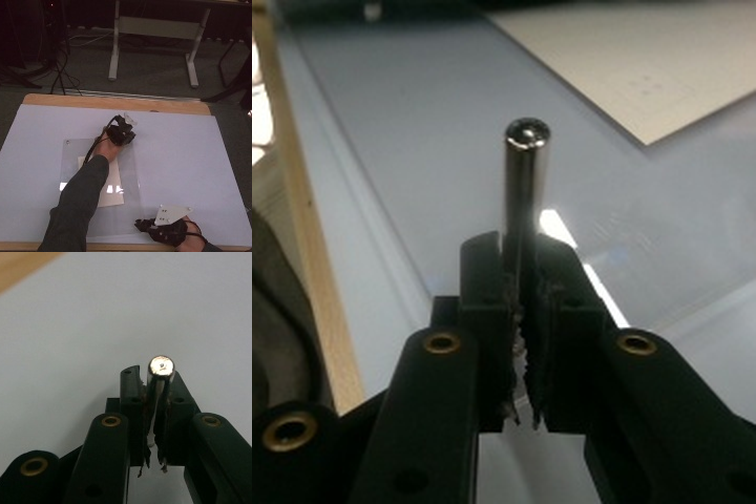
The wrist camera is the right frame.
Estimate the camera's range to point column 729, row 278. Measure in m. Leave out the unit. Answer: 0.163
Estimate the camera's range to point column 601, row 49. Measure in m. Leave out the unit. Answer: 0.228
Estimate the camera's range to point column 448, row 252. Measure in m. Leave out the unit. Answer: 0.170
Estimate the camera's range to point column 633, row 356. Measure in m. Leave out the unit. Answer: 0.072
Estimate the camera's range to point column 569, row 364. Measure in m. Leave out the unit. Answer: 0.080
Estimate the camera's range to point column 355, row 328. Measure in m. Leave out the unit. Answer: 0.152
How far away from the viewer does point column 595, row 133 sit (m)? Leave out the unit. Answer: 0.201
